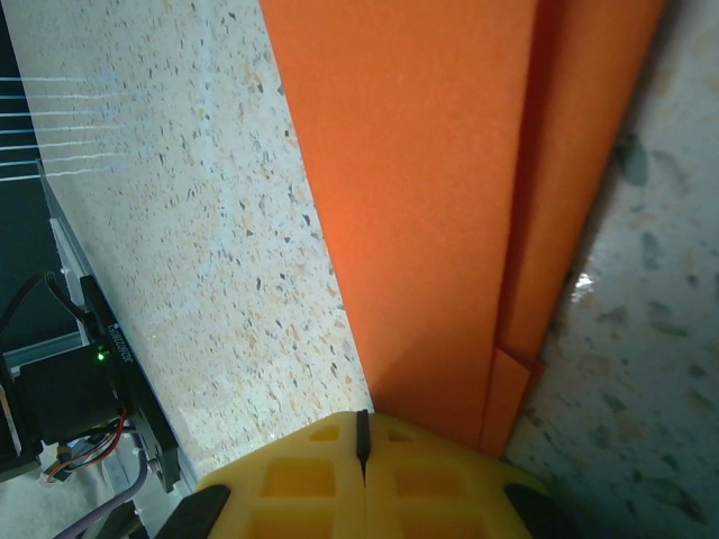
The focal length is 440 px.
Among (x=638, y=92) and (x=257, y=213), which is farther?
(x=257, y=213)

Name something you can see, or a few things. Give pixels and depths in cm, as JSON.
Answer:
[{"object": "sheet", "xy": [438, 202], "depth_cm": 6.2}]

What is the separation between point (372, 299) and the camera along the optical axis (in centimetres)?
8.0

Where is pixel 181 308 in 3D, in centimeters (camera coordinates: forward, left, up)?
(19.3, 7.9, -1.5)

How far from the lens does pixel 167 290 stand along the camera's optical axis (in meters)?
0.201

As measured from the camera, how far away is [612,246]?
0.048 m

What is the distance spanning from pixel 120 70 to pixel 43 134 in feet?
1.038

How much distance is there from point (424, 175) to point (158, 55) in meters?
0.116

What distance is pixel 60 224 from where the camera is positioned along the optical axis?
0.503 metres

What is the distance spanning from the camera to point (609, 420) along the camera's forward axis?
54mm

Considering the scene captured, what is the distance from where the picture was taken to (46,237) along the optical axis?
1.864 feet

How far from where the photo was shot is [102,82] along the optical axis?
0.196 meters

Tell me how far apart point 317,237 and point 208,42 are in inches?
2.35

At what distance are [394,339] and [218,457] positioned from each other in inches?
6.81

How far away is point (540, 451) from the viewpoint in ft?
0.207

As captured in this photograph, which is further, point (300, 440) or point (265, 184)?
point (265, 184)

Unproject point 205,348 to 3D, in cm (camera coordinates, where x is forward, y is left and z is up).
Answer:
(18.1, 6.4, -3.1)

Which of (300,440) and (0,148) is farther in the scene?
(0,148)
